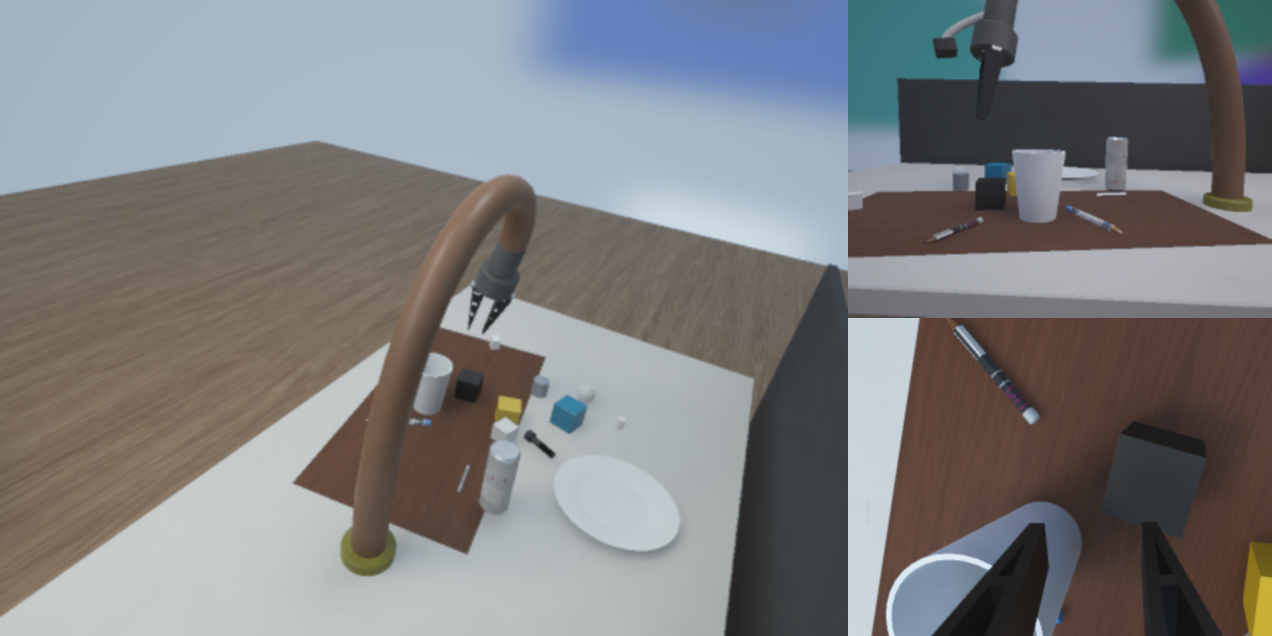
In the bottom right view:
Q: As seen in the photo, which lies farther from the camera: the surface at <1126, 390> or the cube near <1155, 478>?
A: surface at <1126, 390>
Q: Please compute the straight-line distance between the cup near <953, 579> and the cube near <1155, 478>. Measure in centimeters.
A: 14.7
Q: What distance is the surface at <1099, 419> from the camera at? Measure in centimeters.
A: 28.4
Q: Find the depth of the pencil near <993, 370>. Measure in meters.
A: 0.291
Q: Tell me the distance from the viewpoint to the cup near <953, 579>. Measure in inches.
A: 11.0
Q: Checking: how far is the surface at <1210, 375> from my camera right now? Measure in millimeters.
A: 249
